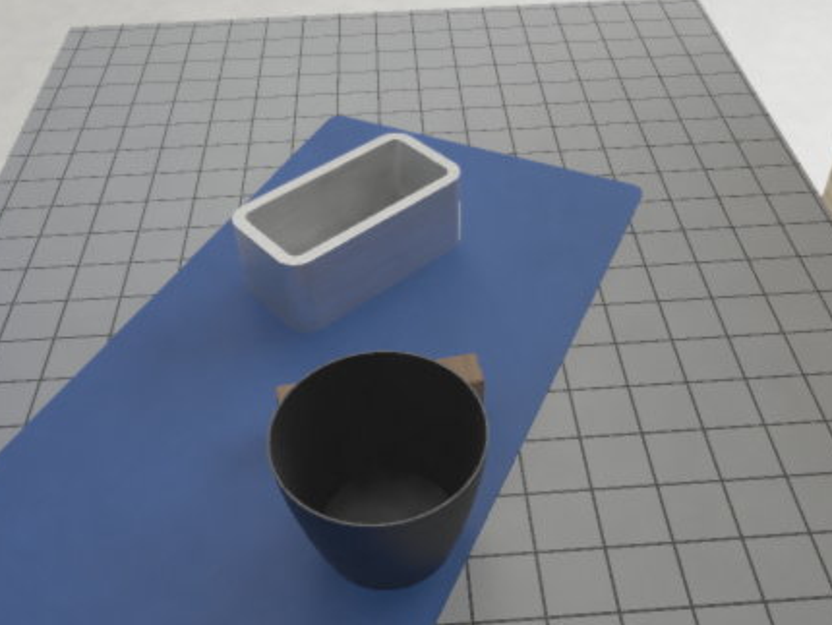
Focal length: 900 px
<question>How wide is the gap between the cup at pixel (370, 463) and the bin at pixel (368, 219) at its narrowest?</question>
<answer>0.100 m</answer>
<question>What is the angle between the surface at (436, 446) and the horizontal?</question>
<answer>77°</answer>
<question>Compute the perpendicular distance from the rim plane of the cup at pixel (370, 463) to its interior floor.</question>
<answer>0.074 m</answer>
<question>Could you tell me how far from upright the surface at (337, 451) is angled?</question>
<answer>13°</answer>
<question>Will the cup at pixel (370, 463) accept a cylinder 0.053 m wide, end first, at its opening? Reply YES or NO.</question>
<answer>YES</answer>
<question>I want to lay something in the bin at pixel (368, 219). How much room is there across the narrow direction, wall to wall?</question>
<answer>0.055 m</answer>
